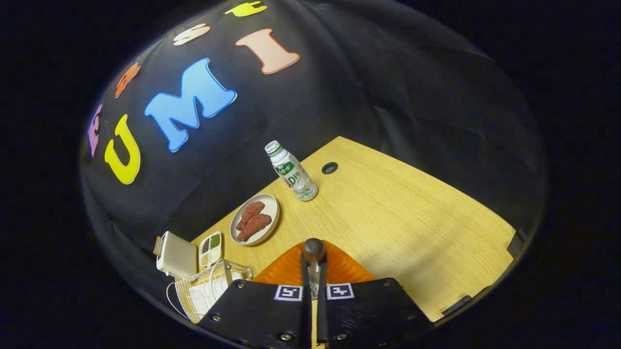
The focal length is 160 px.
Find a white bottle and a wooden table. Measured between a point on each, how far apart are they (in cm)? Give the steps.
White bottle: at (292, 172), depth ≈ 37.0 cm
Wooden table: at (413, 217), depth ≈ 25.5 cm
Gap in the image plane ≈ 26.1 cm
Depth gap = 37.0 - 25.5 = 11.5 cm
Straight-line distance = √(gap in the image plane² + depth gap²) = √(26.1² + 11.5²) = 28.5 cm
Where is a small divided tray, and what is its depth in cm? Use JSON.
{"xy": [210, 247], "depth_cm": 43.9}
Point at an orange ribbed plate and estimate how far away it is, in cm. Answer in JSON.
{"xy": [286, 268], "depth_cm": 9.3}
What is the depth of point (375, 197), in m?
0.342
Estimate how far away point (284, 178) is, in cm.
38.0
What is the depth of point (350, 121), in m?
0.664
